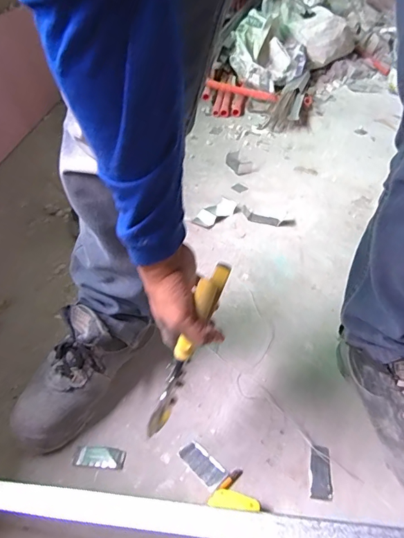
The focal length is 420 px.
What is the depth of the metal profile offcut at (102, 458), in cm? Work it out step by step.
Edge pixels: (74, 454), (125, 460)
Actual size ≈ 7.2 cm
Size in pixels = sqrt((125 - 74)^2 + (460 - 454)^2) = 51 px
Depth = focal length * actual size / size in pixels = 420 * 7.2 / 51 = 59.3 cm
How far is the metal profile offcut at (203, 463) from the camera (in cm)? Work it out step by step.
Edge pixels: (183, 447), (221, 483)
Actual size ≈ 7.3 cm
Size in pixels = sqrt((221 - 183)^2 + (483 - 447)^2) = 52 px
Depth = focal length * actual size / size in pixels = 420 * 7.3 / 52 = 59.0 cm
